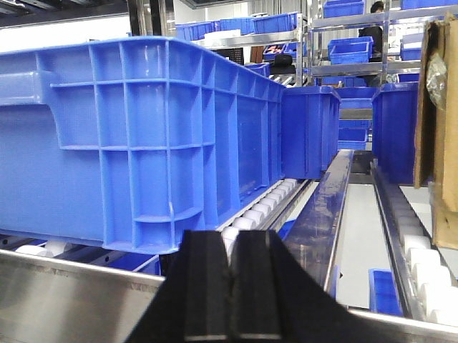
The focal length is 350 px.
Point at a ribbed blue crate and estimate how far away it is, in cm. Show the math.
Pixel: (131, 146)
Edges: (142, 37), (142, 252)
Size in the image = 252 − 37 = 215 px
Actual size ≈ 16.3 cm
Depth = focal length × actual size / size in the image = 350 × 16.3 / 215 = 26.5 cm
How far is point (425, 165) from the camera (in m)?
0.34
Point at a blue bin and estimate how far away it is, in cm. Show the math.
Pixel: (395, 103)
Edges: (395, 83), (395, 183)
Size in the image = 183 − 83 = 100 px
Actual size ≈ 17.0 cm
Depth = focal length × actual size / size in the image = 350 × 17.0 / 100 = 59.5 cm
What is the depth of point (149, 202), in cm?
28.1
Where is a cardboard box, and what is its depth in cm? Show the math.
Pixel: (436, 133)
Edges: (436, 22), (436, 244)
Size in the image = 244 − 22 = 222 px
Actual size ≈ 19.6 cm
Depth = focal length × actual size / size in the image = 350 × 19.6 / 222 = 30.9 cm
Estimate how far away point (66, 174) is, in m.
0.31
